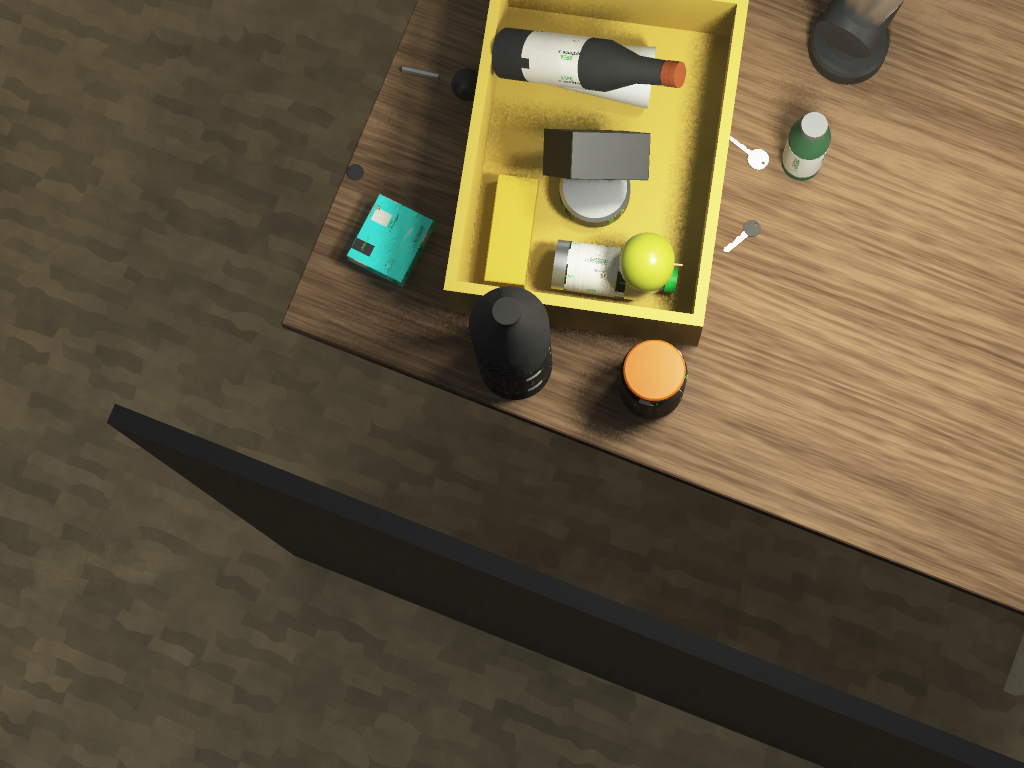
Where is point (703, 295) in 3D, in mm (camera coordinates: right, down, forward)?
(219, -101, 2491)

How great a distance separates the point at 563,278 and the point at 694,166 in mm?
223

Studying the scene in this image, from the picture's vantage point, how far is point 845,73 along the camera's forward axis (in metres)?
2.62

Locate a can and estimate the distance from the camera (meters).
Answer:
[594, 200], 2.598 meters

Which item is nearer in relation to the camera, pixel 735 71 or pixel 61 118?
pixel 735 71

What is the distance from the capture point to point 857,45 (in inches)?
99.07

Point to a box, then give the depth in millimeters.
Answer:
(596, 154), 2497 millimeters

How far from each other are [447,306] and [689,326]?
309 millimetres

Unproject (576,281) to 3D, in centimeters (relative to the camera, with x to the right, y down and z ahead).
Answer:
(7.6, -12.1, 256.7)

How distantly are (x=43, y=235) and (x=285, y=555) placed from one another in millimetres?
658

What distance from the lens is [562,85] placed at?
2526mm

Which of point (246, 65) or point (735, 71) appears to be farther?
point (246, 65)

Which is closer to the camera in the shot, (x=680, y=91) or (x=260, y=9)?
(x=680, y=91)

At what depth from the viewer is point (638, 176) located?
252.1 cm

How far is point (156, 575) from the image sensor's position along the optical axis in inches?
135.11

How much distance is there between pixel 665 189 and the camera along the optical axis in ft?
8.64

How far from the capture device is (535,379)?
2.51m

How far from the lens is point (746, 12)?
100.26 inches

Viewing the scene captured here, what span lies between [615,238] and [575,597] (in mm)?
701
